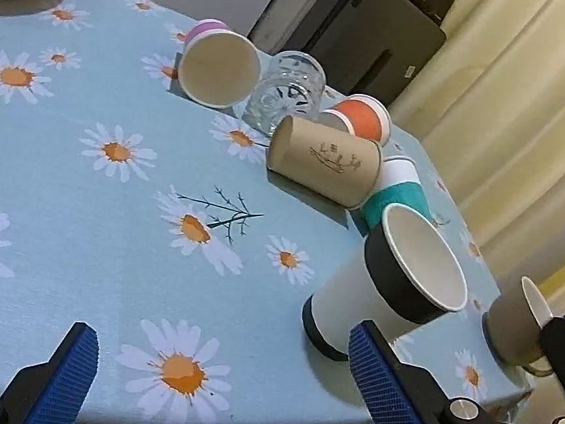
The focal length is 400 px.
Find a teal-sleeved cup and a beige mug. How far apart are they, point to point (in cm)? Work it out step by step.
Teal-sleeved cup: pixel (399, 186), depth ≈ 34.2 cm
Beige mug: pixel (334, 162), depth ≈ 32.6 cm
Offset in the image plane ≈ 6.9 cm
Depth offset = 34.2 − 32.6 = 1.6 cm
Distance = √(offset in the image plane² + depth offset²) = √(6.9² + 1.6²) = 7.1 cm
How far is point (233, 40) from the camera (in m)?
0.327
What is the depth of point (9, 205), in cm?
19.7
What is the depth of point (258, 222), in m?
0.300
